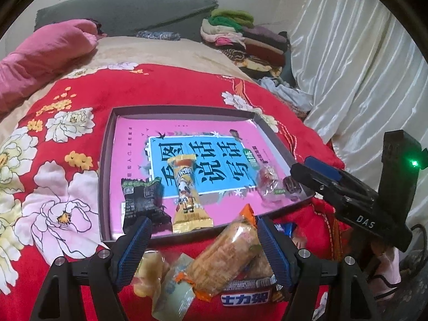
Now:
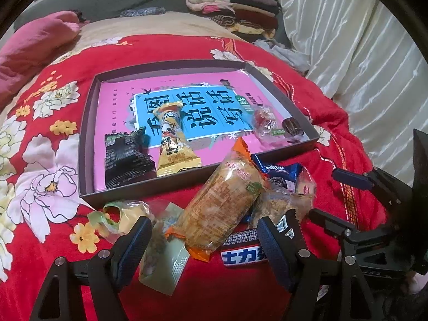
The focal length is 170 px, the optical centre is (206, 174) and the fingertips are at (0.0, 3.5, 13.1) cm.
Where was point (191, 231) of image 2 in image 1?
[200, 279]
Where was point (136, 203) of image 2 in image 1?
[153, 252]
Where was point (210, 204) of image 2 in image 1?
[218, 259]
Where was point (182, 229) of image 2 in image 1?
[192, 277]
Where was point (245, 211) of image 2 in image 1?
[245, 265]
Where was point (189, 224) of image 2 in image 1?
[199, 274]
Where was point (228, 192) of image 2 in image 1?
[234, 251]
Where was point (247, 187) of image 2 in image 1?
[249, 248]
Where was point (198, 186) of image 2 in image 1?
[207, 241]
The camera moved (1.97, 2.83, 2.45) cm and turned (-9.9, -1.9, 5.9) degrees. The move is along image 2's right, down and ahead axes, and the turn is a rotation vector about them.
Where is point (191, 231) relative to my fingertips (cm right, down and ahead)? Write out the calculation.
Match in image 1: (200, 279)
Lens distortion: too large to triangulate
Estimated depth ~ 12.5 cm
Right of the camera ~ -1.1 cm
Down from the camera ~ 4.4 cm
Offset = (right, down, depth) - fingertips = (-1.1, 4.4, 12.5) - (0.0, 3.5, 13.1) = (-1.1, 0.9, -0.6) cm
Between the fingers? yes
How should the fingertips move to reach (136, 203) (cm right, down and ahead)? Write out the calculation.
Match in image 1: (153, 252)
Lens distortion: noticeable, but triangulation still works here
Corrected for the turn = (153, 252) rotated by (9.9, 1.9, -5.9) degrees = (168, 223)
Shift in x = 168 - 136 = 32 px
Pixels from centre = 168 - 206 = -38 px
Depth = (focal length * move right - pixels from centre * move ahead) / shift = (170 * 1.97 - (-38) * 2.45) / 32 = (334.9 - (-93.1)) / 32 = 428 / 32 = 13.4 cm
Right of the camera ~ -5.9 cm
Down from the camera ~ 2.5 cm
Offset = (right, down, depth) - fingertips = (-5.9, 2.5, 13.4) - (0.0, 3.5, 13.1) = (-5.9, -1.0, 0.3) cm
Between the fingers? no
